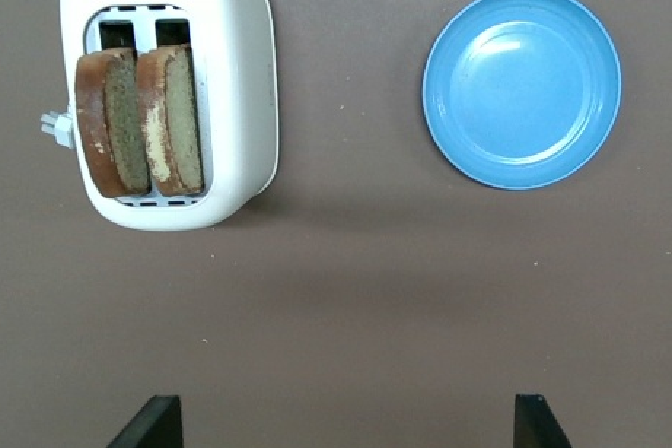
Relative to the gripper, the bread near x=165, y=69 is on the left.
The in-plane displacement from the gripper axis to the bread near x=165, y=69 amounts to 13.5 cm to the left and 12.5 cm up.
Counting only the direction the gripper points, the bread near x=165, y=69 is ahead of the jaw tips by 21.8 cm.
